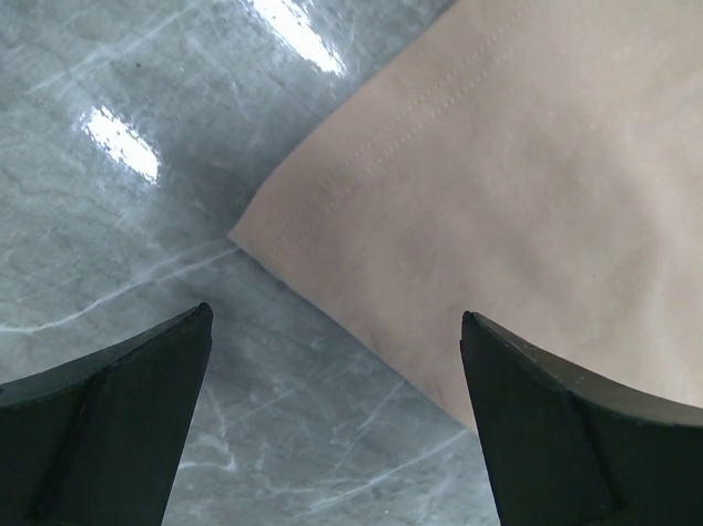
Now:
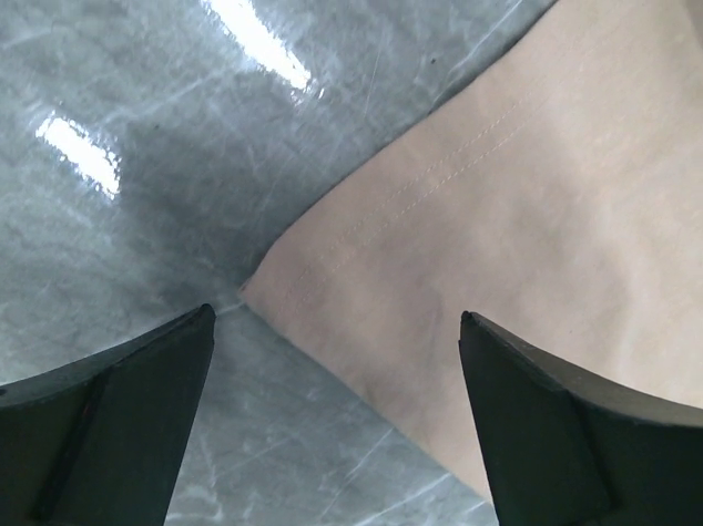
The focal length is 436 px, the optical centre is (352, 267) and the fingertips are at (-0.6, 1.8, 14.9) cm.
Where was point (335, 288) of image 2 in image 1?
[331, 229]
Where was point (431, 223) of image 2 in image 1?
[430, 156]
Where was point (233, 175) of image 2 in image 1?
[219, 113]
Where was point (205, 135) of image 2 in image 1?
[187, 72]
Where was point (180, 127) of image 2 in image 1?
[161, 65]
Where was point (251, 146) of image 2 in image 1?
[234, 82]
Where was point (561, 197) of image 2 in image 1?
[573, 124]
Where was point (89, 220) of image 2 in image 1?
[81, 165]
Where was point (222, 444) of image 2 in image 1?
[228, 393]
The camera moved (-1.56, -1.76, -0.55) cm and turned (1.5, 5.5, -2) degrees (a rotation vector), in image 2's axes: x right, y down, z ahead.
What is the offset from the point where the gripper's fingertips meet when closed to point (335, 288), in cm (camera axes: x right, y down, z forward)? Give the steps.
Same point in image 1: (331, 229)
Lens distortion: small
With the camera's turn undone = (331, 229) rotated by (-1.5, -5.5, 2) degrees = (290, 239)
Disparity in y = 239 - 288 = -49 px
Pixels from centre = 239 - 267 = -28 px
Depth = (focal length * move down - pixels from centre * move ahead) / disparity = (436 * (-1.76) - (-28) * (-0.55)) / (-49) = (-767.36 - 15.4) / (-49) = -782.76 / (-49) = 16.0 cm
Right of the camera = (x - centre x) * depth / focal length = (335 - 352) * 16.0 / 436 = -0.6 cm
Down from the camera = (y - centre y) * depth / focal length = (288 - 267) * 16.0 / 436 = 0.8 cm
From the fingertips = (right, down, depth) - fingertips = (-0.6, 0.8, 16.0) - (-0.6, 1.8, 14.9) = (0.0, -1.0, 1.1) cm
Between the fingers? maybe
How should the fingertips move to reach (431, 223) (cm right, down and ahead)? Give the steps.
Same point in image 1: (430, 156)
Lens distortion: small
With the camera's turn undone = (430, 156) rotated by (-1.5, -5.5, 2) degrees = (391, 171)
Disparity in y = 171 - 223 = -52 px
Pixels from centre = 171 - 267 = -96 px
Depth = (focal length * move down - pixels from centre * move ahead) / disparity = (436 * (-1.76) - (-96) * (-0.55)) / (-52) = (-767.36 - 52.8) / (-52) = -820.16 / (-52) = 15.8 cm
Right of the camera = (x - centre x) * depth / focal length = (431 - 352) * 15.8 / 436 = 2.9 cm
Down from the camera = (y - centre y) * depth / focal length = (223 - 267) * 15.8 / 436 = -1.6 cm
From the fingertips = (right, down, depth) - fingertips = (2.9, -1.6, 15.8) - (-0.6, 1.8, 14.9) = (3.5, -3.4, 0.9) cm
Between the fingers? no
